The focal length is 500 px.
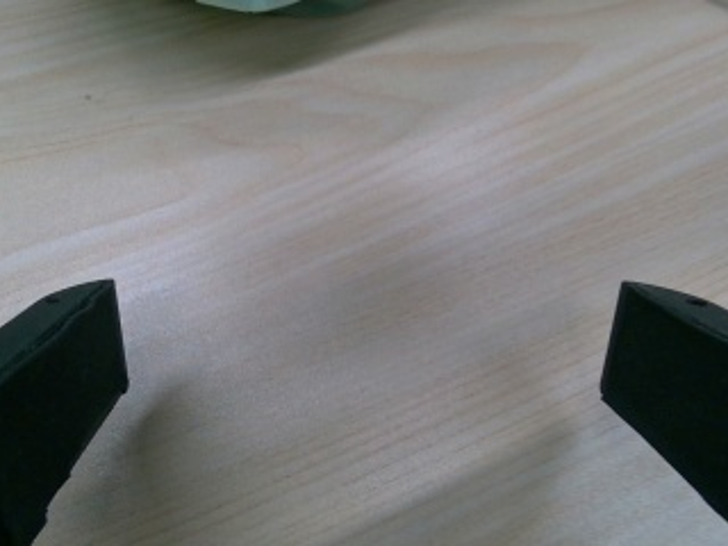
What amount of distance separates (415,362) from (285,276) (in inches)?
1.42

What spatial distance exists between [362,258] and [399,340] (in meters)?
0.022

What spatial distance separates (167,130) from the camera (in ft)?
0.438

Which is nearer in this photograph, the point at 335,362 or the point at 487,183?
the point at 335,362

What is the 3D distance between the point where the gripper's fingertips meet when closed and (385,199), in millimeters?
32

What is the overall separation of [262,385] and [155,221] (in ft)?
0.166

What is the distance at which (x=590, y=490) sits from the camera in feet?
0.337

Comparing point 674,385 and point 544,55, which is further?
point 544,55

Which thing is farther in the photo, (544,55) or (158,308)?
(544,55)

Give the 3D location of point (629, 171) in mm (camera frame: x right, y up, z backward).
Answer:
(71, 27, -140)

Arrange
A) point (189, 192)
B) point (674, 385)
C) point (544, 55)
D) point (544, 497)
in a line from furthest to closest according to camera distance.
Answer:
point (544, 55), point (189, 192), point (544, 497), point (674, 385)

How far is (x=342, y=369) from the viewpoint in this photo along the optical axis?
0.109 m

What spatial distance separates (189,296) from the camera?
0.370 ft

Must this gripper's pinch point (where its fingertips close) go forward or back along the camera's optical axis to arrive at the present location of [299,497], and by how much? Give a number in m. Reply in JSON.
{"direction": "back", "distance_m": 0.017}

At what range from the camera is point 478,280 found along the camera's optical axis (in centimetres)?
12.2

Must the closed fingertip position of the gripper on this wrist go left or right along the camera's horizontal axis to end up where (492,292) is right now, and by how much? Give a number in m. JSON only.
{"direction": "right", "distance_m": 0.031}

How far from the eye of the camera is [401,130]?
0.460 ft

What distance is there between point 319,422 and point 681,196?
11.2cm

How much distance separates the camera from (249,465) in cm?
9.8

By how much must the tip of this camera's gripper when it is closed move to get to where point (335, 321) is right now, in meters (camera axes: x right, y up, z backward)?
(-0.005, -0.004, 0.000)

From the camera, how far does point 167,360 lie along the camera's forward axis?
0.347 feet

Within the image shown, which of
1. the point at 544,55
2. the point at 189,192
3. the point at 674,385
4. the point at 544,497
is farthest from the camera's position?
the point at 544,55

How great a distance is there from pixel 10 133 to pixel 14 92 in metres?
0.016

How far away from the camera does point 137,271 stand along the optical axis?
11.4 centimetres

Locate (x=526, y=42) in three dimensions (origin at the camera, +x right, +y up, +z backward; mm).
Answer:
(51, 73, -160)

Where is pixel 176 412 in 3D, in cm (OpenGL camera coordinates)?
(-4.0, -3.0, -10.1)

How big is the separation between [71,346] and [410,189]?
90mm
